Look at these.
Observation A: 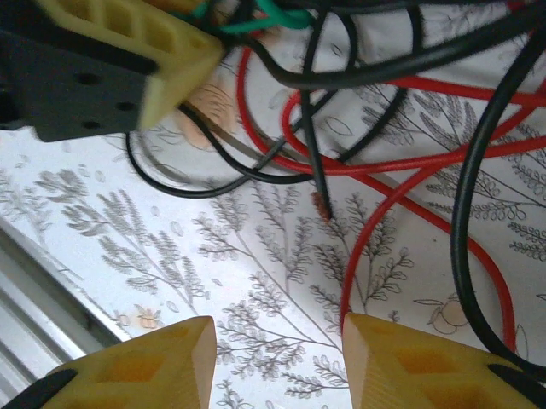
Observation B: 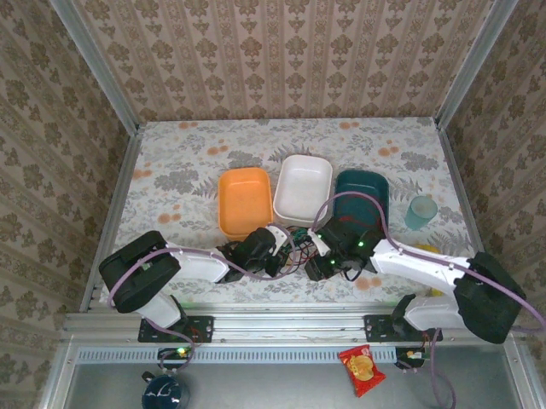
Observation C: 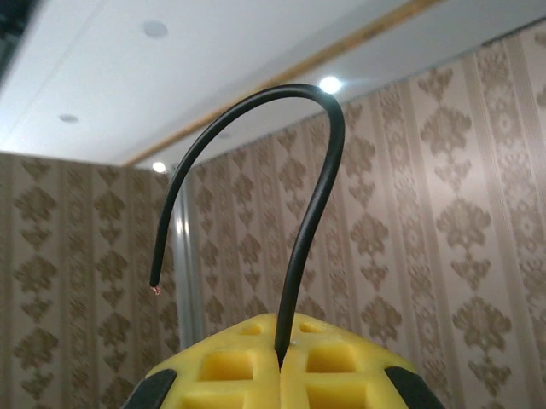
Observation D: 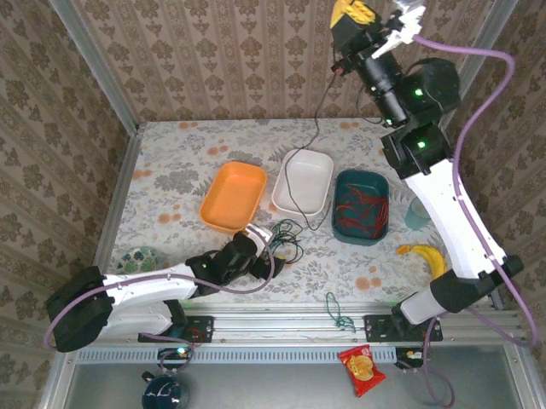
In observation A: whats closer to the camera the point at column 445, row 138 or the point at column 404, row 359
the point at column 404, row 359
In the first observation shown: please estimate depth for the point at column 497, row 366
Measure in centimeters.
Looks like 6.3 centimeters.
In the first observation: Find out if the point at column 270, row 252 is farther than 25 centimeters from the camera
no
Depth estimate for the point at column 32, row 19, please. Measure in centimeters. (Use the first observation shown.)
The point at column 32, row 19 sits about 7.4 centimeters away.
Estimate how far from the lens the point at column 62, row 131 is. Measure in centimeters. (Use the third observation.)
The camera is 306.0 centimeters from the point at column 62, row 131.
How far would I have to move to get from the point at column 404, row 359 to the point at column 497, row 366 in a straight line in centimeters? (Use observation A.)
Close to 1.7 centimeters.
